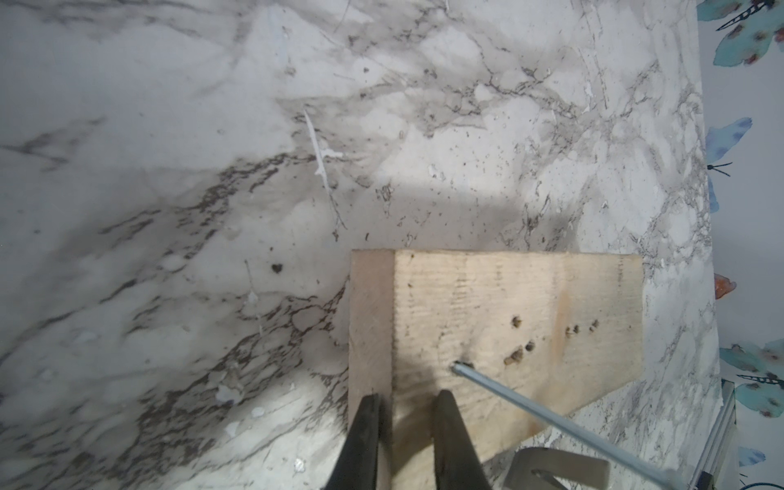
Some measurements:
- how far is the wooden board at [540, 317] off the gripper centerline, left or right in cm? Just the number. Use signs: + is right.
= 5.9
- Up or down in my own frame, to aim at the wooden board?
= up
